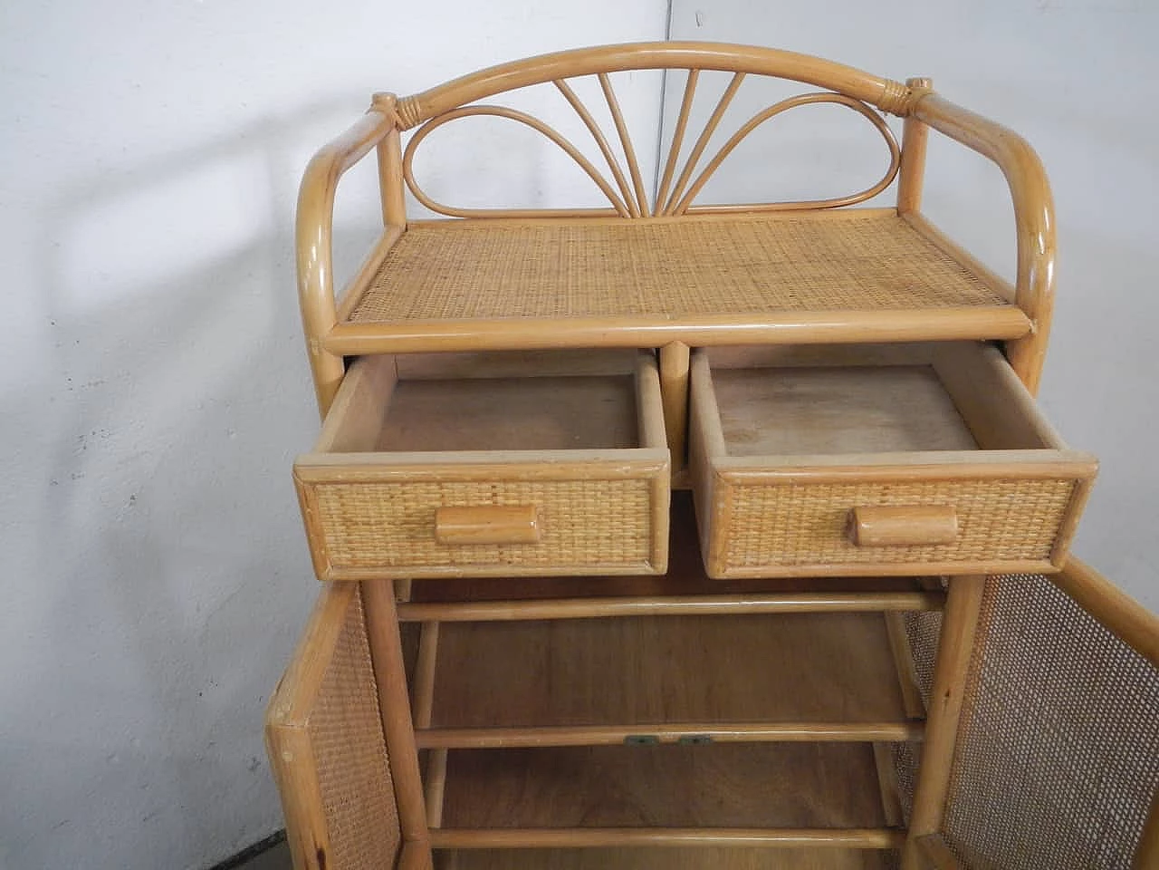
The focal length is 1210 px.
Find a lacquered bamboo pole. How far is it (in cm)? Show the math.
Position in the image: (675, 328)
Opposite edges: (321, 340), (1029, 323)
Apparent size = √((1029 - 321)² + (340 - 323)²) = 708 px
Actual size ≈ 54.8 cm
Depth = focal length · actual size / apparent size = 1210 · 54.8 / 708 = 93.7 cm
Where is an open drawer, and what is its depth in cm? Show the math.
Position in the image: (877, 464)
Opposite edges: (690, 447), (1089, 481)
Apparent size = √((1089 - 690)² + (481 - 447)²) = 400 px
Actual size ≈ 29.4 cm
Depth = focal length · actual size / apparent size = 1210 · 29.4 / 400 = 88.9 cm
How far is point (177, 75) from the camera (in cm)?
113.5
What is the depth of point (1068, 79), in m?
1.276
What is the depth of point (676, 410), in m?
0.991
